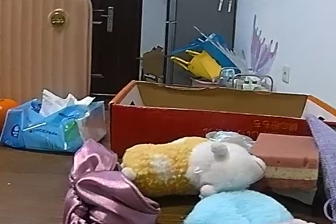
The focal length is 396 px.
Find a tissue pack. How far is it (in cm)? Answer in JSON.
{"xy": [54, 128], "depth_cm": 51.4}
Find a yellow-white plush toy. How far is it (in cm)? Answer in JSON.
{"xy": [191, 165], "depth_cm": 36.3}
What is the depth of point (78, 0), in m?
0.60
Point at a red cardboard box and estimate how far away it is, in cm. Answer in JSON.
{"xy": [201, 118], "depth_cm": 48.3}
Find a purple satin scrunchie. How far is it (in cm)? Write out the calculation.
Location: (104, 203)
Edges: (68, 190), (158, 208)
Size in the image = sqrt((158 - 68)^2 + (208 - 190)^2) = 92 px
True size: about 7.6 cm
Distance = focal length * true size / size in the image = 396 * 7.6 / 92 = 32.7 cm
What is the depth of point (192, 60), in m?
2.88
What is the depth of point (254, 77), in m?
2.25
